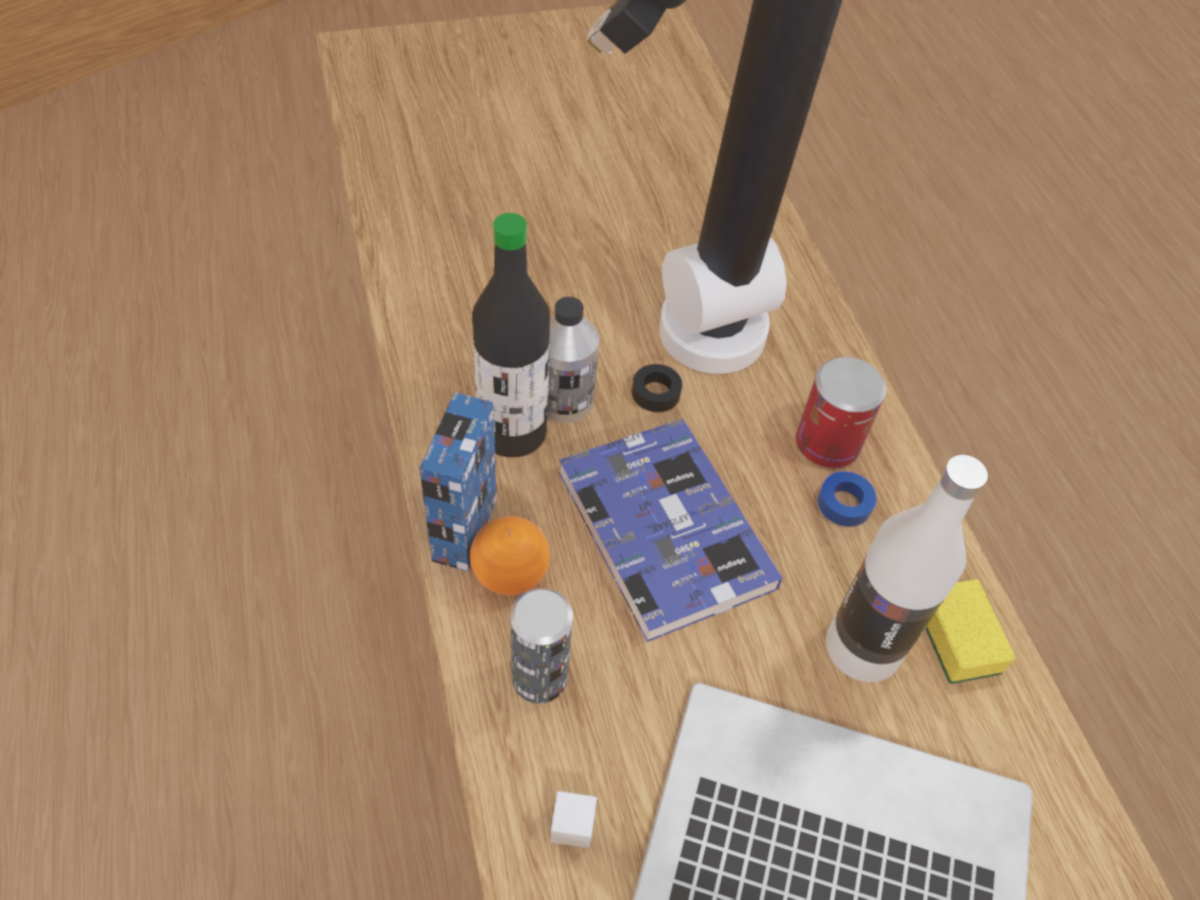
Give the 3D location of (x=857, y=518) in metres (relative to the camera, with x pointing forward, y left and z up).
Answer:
(1.116, -0.271, -0.072)

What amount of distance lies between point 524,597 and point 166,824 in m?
1.009

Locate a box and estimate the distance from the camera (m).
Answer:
(459, 479), 0.936 m

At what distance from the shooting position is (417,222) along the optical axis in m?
1.366

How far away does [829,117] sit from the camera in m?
2.724

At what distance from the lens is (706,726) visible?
975mm

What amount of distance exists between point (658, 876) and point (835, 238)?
1.845 m

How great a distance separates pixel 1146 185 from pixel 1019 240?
17.17 inches

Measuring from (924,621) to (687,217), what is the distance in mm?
679

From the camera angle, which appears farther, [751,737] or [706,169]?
[706,169]

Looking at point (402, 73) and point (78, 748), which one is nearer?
point (402, 73)

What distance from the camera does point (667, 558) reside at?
1064mm

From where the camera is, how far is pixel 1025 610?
1902mm

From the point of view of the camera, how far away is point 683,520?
109.2cm

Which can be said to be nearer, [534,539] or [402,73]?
[534,539]

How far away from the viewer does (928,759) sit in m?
0.969

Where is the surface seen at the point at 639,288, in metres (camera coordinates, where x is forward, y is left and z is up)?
(1.319, -0.049, 0.201)

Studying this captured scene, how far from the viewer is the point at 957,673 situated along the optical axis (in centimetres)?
100.8
